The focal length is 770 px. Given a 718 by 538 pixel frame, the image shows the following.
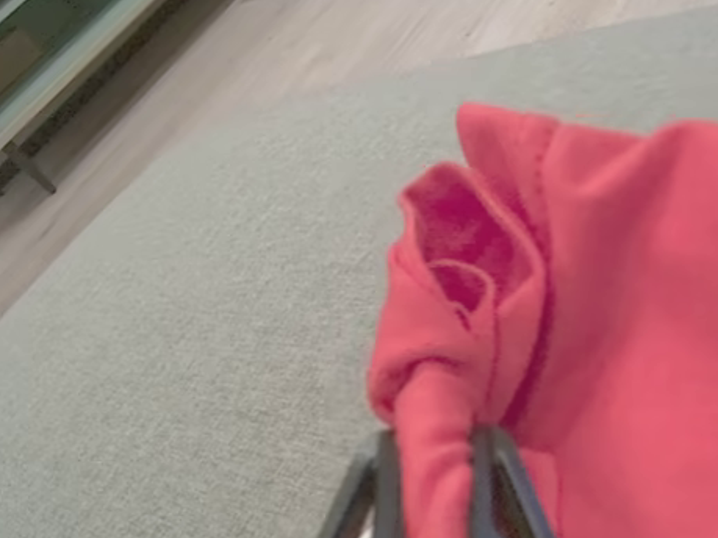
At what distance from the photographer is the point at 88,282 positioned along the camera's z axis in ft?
1.357

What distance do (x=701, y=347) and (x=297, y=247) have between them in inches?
7.46

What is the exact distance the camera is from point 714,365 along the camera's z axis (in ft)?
0.434

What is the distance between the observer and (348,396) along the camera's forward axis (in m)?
0.219

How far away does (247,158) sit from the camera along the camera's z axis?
1.390 ft

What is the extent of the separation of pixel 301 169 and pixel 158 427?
14.8 cm

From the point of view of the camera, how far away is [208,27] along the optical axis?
2.166 m

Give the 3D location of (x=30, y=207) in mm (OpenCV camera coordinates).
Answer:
(-766, -138, 1918)

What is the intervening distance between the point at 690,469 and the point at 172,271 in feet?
0.888

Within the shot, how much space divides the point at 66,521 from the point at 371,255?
13.6cm

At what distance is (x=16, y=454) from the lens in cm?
31.2

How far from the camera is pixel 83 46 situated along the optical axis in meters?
1.985

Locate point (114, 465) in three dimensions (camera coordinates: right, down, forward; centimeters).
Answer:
(-8.3, 6.7, 26.3)

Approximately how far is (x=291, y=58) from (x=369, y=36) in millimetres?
214

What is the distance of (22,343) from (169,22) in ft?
7.179

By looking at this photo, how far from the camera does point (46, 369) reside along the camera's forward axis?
357 millimetres

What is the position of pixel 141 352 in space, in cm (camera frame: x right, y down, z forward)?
(-8.6, 3.4, 31.1)

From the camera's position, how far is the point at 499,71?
341mm
